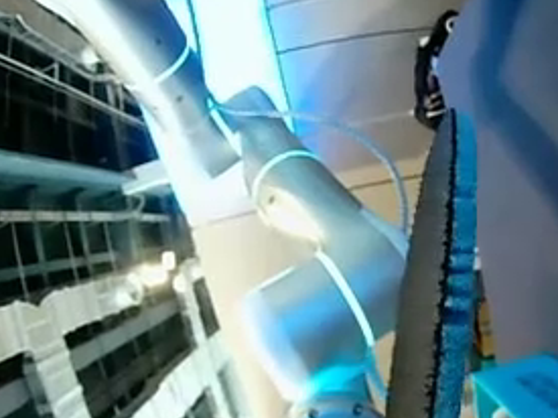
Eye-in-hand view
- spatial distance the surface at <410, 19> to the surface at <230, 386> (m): 6.02
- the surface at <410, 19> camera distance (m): 2.00
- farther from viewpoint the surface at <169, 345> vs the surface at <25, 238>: surface at <169, 345>
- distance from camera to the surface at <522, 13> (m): 0.48
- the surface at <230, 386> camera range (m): 6.45
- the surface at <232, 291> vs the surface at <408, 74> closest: surface at <408, 74>
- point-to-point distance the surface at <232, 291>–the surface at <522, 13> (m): 2.22
